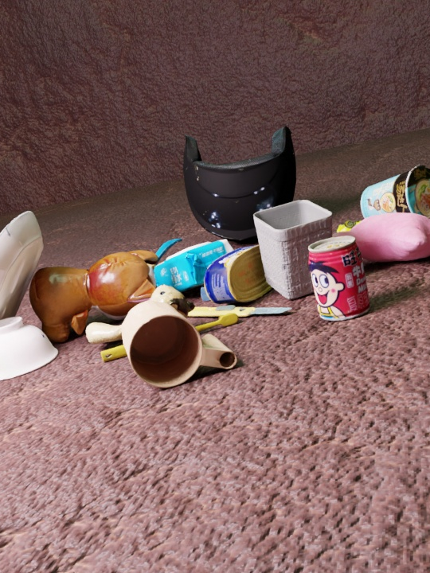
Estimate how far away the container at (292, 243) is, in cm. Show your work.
Opposite edges: (293, 200), (292, 299)
Actual span ≈ 14.3 cm
Span in pixels = √((293 − 292)² + (299 − 200)²) = 99 px
Focal length ≈ 730 px
Distance from the camera = focal length × actual span / span in pixels = 730 × 14.3 / 99 = 105.4 cm
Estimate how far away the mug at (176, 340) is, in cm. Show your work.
Opposite edges: (140, 303), (229, 369)
Actual span ≈ 13.1 cm
Span in pixels = √((229 − 140)² + (369 − 303)²) = 111 px
Distance from the camera = focal length × actual span / span in pixels = 730 × 13.1 / 111 = 86.2 cm
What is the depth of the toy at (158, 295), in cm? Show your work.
Opposite edges: (85, 333), (184, 297)
Actual span ≈ 14.5 cm
Span in pixels = √((184 − 85)² + (333 − 297)²) = 105 px
Distance from the camera = focal length × actual span / span in pixels = 730 × 14.5 / 105 = 100.8 cm
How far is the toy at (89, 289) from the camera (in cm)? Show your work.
Opposite edges: (33, 310), (155, 284)
Actual span ≈ 18.8 cm
Span in pixels = √((155 − 33)² + (310 − 284)²) = 125 px
Distance from the camera = focal length × actual span / span in pixels = 730 × 18.8 / 125 = 109.8 cm
